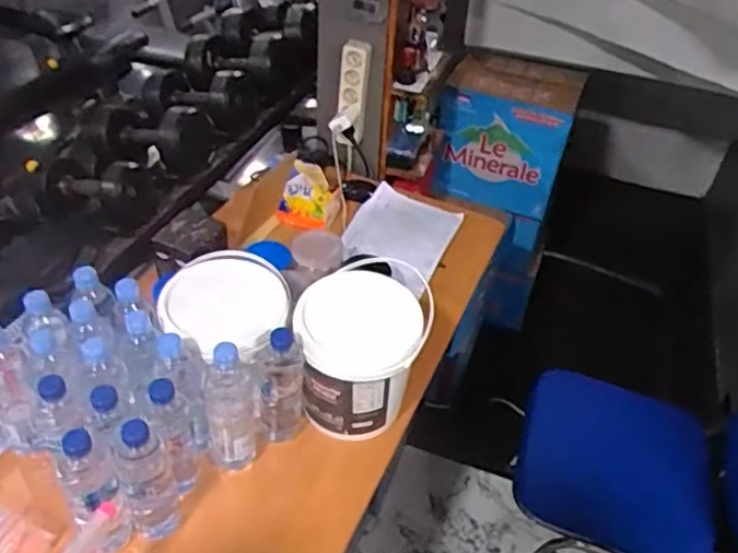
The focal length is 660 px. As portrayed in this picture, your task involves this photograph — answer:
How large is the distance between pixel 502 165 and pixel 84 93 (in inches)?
60.75

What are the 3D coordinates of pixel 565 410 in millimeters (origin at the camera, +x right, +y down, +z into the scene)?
(490, 333, 1664)

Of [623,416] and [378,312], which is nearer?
[378,312]

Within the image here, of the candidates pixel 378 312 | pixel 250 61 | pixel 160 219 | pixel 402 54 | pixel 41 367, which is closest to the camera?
pixel 41 367

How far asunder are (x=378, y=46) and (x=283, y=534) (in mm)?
1063

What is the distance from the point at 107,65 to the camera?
81.35 inches

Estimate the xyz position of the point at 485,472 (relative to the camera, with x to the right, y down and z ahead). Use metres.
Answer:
(0.362, 0.609, 2.069)

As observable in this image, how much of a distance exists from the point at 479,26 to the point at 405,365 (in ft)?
4.572

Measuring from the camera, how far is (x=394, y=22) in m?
1.450

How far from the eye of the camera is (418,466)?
2048mm

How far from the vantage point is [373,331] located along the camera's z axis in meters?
0.992

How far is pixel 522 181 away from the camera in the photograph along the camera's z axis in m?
2.098

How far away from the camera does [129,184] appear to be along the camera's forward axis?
1.370 metres

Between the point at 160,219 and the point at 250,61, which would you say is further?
the point at 250,61

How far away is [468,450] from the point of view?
2308 mm

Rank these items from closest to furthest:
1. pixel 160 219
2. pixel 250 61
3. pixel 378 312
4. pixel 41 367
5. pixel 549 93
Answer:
pixel 41 367, pixel 378 312, pixel 160 219, pixel 250 61, pixel 549 93

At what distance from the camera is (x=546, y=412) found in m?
1.673

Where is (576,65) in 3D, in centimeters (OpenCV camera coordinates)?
(61.4, -62.7, 195.3)

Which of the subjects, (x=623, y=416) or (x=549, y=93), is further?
(x=549, y=93)

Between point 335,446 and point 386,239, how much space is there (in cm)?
57.0

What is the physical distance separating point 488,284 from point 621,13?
36.02 inches

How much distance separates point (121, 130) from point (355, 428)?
1.005 meters

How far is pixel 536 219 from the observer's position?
215.8 centimetres
